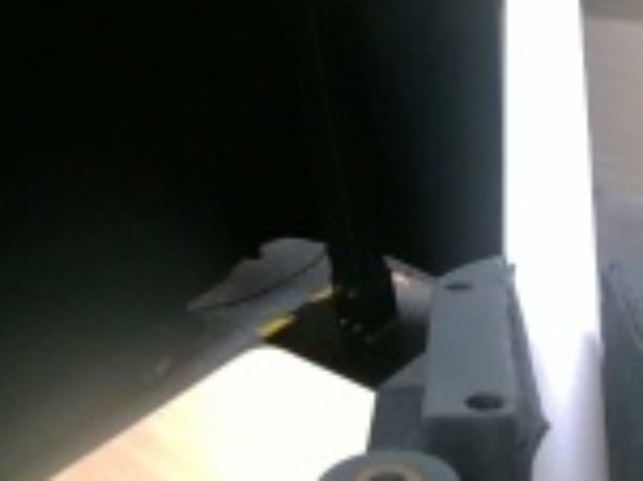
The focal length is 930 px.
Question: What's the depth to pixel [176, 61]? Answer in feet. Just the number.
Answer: 5.6

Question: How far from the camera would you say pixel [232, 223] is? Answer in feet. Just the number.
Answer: 6.3

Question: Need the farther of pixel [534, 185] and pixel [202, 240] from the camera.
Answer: pixel [202, 240]

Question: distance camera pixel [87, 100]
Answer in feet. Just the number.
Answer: 5.2

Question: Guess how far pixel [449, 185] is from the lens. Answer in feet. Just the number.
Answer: 5.4

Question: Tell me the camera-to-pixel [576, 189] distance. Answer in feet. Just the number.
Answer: 0.4

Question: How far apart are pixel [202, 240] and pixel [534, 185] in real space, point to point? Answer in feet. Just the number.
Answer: 5.8

